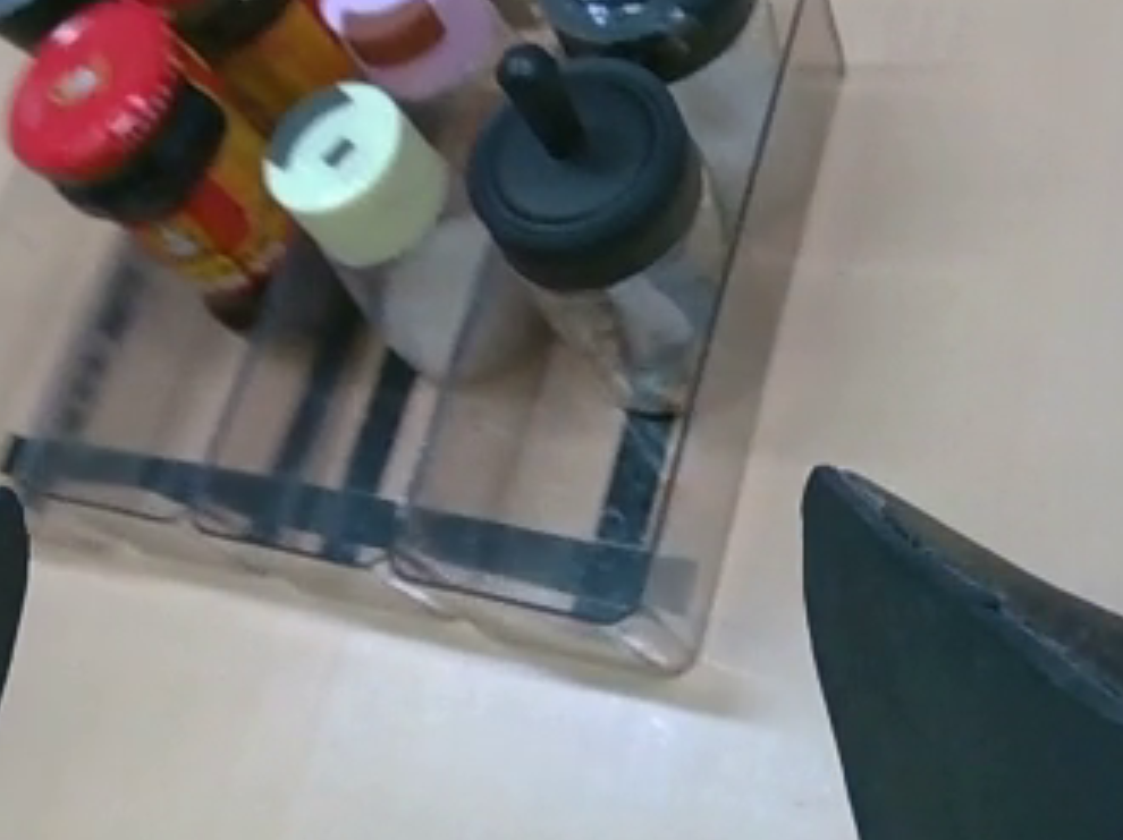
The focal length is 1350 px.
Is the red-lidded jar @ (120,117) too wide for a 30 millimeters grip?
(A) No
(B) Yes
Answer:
B
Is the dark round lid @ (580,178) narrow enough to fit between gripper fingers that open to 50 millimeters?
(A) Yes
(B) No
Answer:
B
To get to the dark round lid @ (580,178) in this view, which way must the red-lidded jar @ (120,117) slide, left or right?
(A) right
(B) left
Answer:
A
